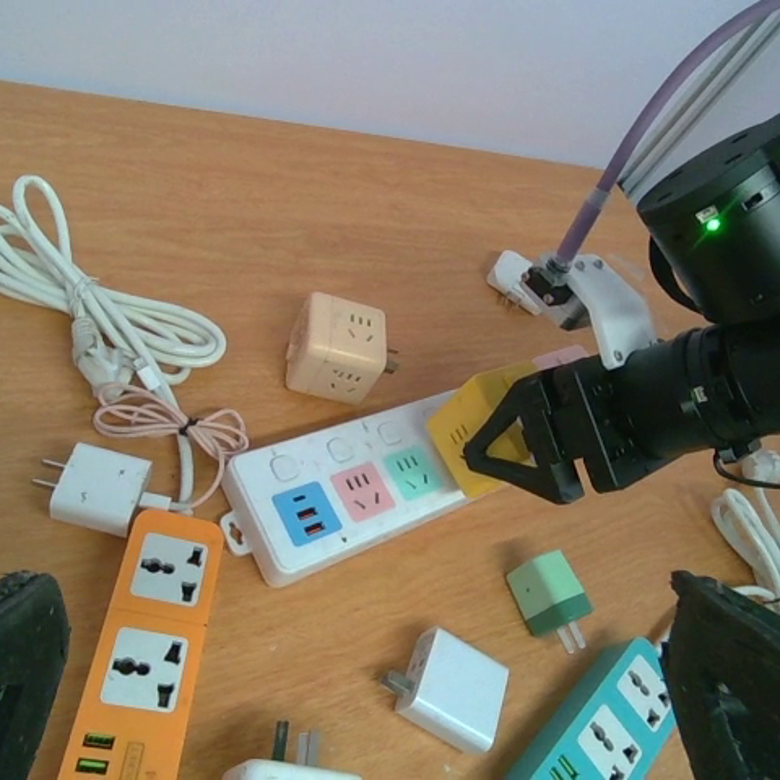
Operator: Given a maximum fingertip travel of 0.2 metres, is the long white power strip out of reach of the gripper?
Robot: yes
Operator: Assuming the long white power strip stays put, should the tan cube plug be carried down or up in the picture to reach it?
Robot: down
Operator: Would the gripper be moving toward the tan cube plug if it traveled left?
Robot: yes
